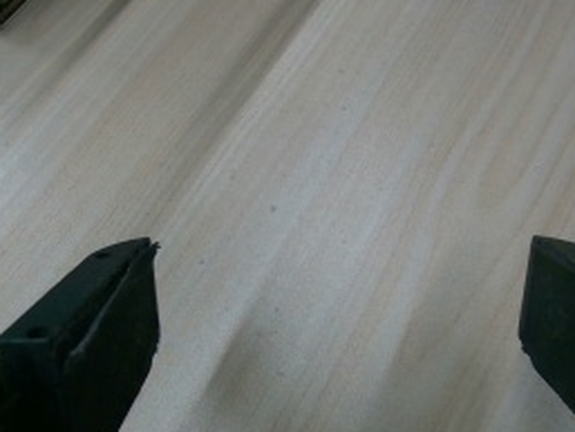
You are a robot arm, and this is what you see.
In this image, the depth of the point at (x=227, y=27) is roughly 6.9 inches.
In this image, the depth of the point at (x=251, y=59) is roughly 6.6 inches.
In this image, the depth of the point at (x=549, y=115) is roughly 5.5 inches.
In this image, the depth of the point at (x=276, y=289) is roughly 5.2 inches.
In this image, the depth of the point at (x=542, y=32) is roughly 6.0 inches.
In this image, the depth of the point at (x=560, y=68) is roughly 5.7 inches.
